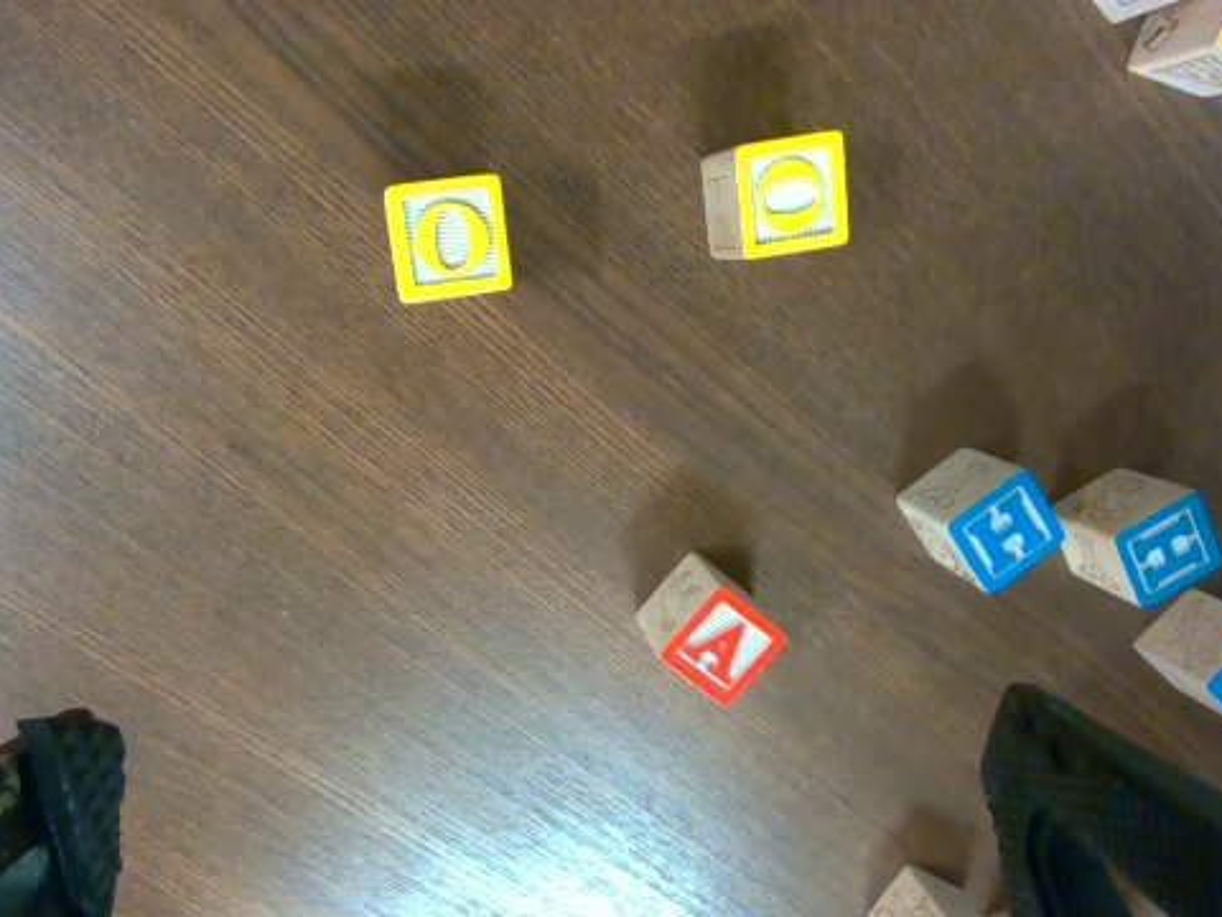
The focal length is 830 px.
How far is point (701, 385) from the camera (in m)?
0.264
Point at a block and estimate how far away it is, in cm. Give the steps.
Position in the image: (976, 510)
Opposite edges: (942, 461), (1022, 573)
Span in pixels = √((1022 - 942)² + (573 - 461)²) = 138 px
True span ≈ 4.2 cm
Depth = focal length · true span / span in pixels = 830 · 4.2 / 138 = 25.3 cm
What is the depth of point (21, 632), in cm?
26.1
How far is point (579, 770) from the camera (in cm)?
29.3
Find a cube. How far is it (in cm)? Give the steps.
Position in the image: (772, 182)
Opposite edges: (705, 207), (844, 187)
Span in pixels = √((844 - 705)² + (207 - 187)²) = 140 px
True span ≈ 3.9 cm
Depth = focal length · true span / span in pixels = 830 · 3.9 / 140 = 23.1 cm
